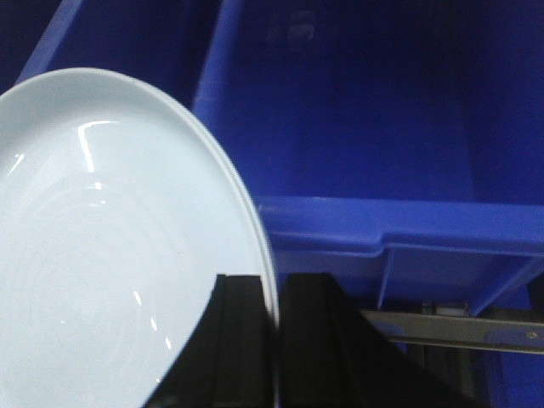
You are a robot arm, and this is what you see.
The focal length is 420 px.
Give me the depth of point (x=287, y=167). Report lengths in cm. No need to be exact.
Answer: 42 centimeters
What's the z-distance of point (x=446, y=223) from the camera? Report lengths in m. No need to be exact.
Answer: 0.19 meters
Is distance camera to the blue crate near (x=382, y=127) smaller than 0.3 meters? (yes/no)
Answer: no
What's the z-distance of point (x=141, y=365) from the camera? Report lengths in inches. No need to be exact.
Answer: 5 inches
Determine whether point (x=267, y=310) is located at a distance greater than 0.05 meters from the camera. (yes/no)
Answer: yes
